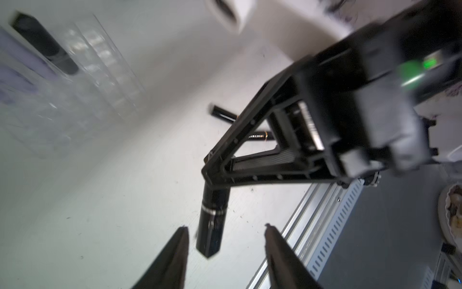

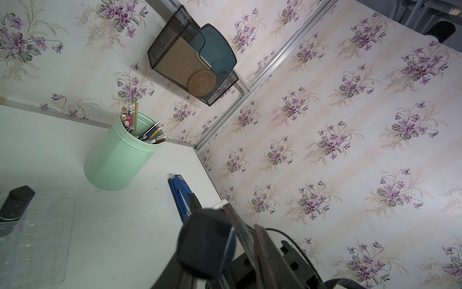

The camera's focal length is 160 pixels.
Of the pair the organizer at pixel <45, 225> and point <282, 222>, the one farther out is point <282, 222>.
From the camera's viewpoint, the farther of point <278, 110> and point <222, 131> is point <222, 131>.
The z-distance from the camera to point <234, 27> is 56 centimeters.
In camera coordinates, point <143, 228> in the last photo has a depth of 38 centimeters.
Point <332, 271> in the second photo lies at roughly 57 centimeters from the camera.
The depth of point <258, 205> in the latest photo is 73 centimeters.
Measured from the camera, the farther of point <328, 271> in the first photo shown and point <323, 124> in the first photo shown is point <328, 271> in the first photo shown.
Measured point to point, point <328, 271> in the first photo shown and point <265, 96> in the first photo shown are 45 centimeters apart.
